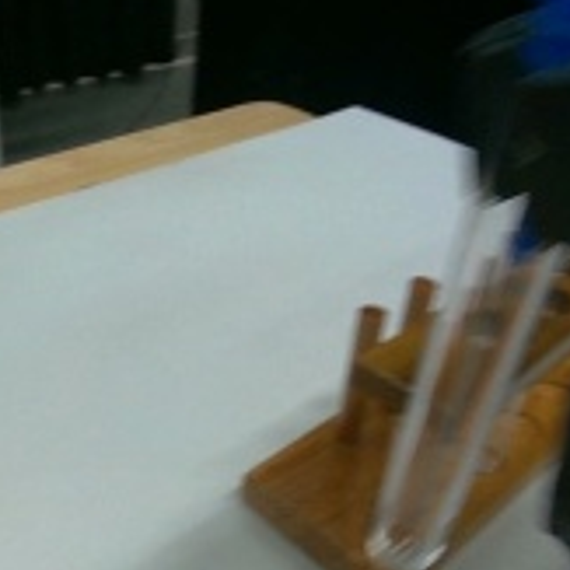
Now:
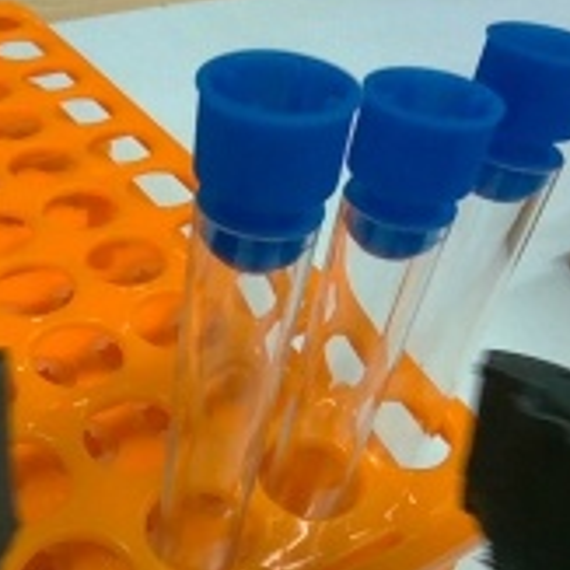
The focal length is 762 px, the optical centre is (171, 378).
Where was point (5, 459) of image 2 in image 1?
out of view
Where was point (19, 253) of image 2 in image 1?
out of view
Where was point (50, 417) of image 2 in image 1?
out of view
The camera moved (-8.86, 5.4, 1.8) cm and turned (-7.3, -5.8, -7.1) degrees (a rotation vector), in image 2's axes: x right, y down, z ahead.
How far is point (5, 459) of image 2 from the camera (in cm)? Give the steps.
Match in image 1: out of view, so can't triangulate
Depth: about 9.0 cm
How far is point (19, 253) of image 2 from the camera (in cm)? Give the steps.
Match in image 1: out of view, so can't triangulate
Depth: about 17.1 cm
